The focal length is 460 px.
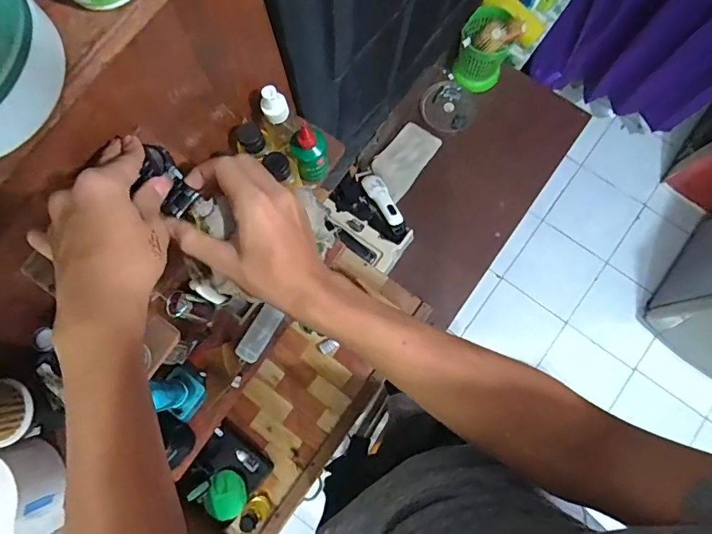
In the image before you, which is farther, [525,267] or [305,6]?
[525,267]

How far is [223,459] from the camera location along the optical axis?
82.1cm

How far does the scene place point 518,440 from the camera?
32.3 cm

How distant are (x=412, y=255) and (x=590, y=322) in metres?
1.02

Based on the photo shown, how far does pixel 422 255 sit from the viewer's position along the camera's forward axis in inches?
44.35

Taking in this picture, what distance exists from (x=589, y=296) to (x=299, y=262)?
1.74m

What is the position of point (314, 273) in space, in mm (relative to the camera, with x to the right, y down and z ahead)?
(-31, 5, 338)

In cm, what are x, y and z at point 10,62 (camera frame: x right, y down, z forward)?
(-13.1, -7.8, 17.5)

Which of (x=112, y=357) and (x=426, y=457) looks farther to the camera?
(x=426, y=457)

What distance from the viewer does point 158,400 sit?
0.66 meters

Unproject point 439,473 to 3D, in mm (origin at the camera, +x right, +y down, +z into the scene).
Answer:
(67, 166, 369)

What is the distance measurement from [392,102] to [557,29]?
1084mm

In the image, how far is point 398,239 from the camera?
1.04 m

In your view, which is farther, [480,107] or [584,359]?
[584,359]

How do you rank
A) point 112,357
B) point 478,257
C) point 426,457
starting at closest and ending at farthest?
point 112,357 → point 426,457 → point 478,257

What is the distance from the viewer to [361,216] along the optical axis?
3.466ft

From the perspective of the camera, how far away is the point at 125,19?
8.47 inches

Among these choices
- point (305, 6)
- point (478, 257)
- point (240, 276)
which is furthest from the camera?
point (478, 257)

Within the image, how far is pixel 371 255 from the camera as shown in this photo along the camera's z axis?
102.8 cm

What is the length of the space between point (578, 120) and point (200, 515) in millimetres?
1147

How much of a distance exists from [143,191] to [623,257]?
1.91 metres

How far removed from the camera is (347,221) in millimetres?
1039

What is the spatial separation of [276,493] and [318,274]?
0.64 metres
